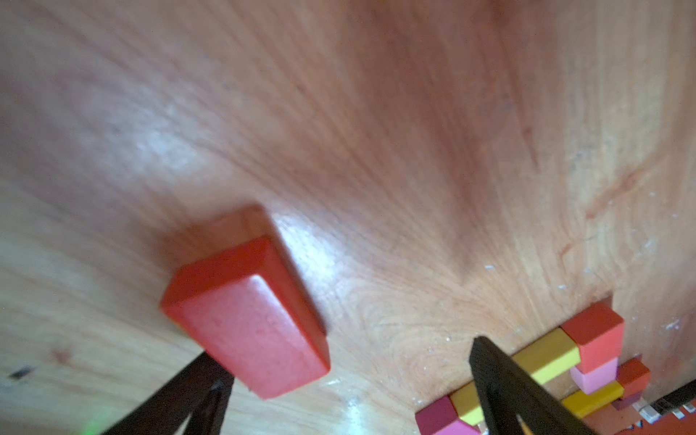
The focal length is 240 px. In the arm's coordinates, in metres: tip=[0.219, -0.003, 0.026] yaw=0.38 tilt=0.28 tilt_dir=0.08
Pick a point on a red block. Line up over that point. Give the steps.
Red block: at (248, 320)
Going straight down, the gripper lands at: (344, 321)
Offset right in the image ≈ -0.031 m
Offset up in the image ≈ 0.032 m
Image right, in the arm's axes = (cos(yaw), sin(yaw)) = (cos(0.38), sin(0.38)) = (0.929, 0.371)
Image up, in the arm's axes = (-sin(yaw), cos(yaw)) = (-0.371, 0.929)
Move = offset right × image right + offset up × image up = -0.031 × (0.929, 0.371) + 0.032 × (-0.371, 0.929) = (-0.041, 0.018) m
Goal = tip + move = (0.219, -0.003) + (-0.041, 0.018) = (0.178, 0.015) m
Length of the move = √((-0.041)² + 0.018²) = 0.045 m
Lined up before the move (within 0.02 m)? 0.045 ≥ 0.02, so no
